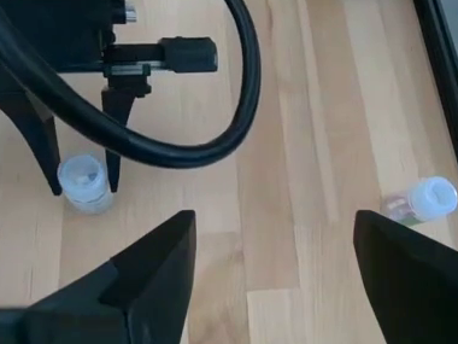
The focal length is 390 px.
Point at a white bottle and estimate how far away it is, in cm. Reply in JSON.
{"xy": [423, 203], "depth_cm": 32.3}
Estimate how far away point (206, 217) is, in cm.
32.6
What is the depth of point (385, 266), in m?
0.087
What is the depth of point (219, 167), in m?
0.344
